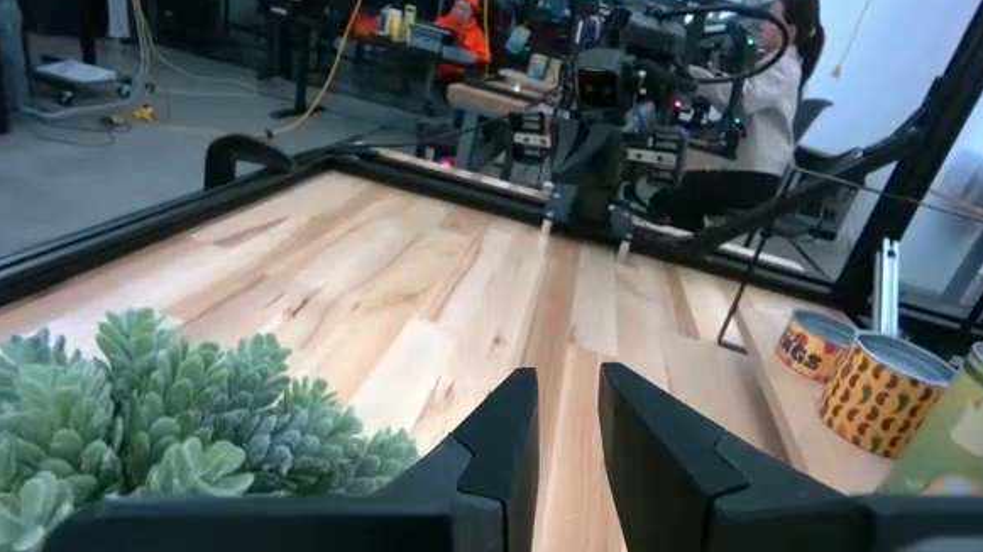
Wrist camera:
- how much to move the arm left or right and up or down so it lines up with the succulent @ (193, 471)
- Move 79 mm to the left and 20 mm down.
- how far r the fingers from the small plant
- Approximately 95 mm.
